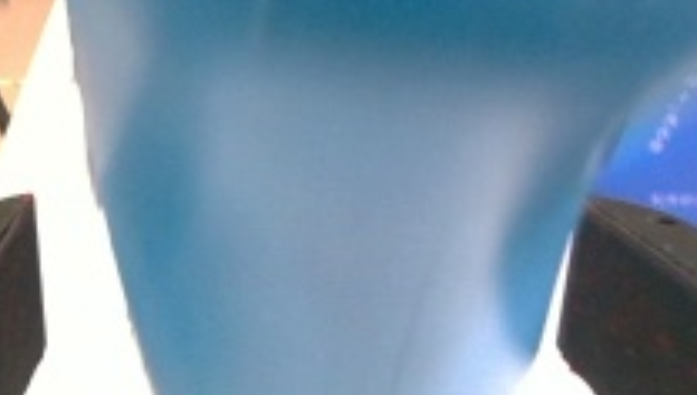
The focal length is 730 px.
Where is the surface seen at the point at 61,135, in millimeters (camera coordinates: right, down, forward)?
(-161, -35, 392)

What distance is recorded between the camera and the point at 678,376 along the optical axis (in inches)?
3.22

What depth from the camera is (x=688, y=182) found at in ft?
1.18

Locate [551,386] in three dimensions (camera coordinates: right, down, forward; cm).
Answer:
(8.3, 8.0, 32.3)

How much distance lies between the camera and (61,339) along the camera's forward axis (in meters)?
0.31

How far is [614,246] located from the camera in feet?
0.30

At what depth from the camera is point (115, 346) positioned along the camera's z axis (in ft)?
1.01

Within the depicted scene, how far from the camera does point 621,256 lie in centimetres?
9.1

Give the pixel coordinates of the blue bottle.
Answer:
(313, 266)

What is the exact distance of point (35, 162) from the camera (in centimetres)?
37.6

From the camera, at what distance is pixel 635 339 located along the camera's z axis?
0.09 m
